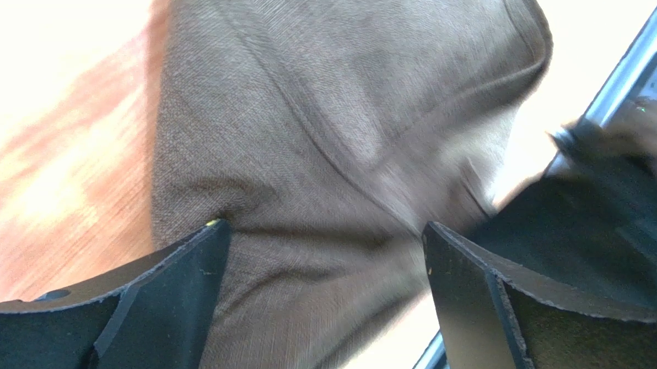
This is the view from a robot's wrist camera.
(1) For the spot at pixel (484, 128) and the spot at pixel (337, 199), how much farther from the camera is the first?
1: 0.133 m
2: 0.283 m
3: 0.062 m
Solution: 3
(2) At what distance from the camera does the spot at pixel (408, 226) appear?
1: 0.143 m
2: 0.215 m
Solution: 2
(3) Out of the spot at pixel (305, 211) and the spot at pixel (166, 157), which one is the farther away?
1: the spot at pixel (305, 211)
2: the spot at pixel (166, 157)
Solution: 1
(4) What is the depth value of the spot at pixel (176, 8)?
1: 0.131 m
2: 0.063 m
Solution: 1
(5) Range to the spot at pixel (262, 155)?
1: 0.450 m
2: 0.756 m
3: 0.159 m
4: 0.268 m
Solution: 3
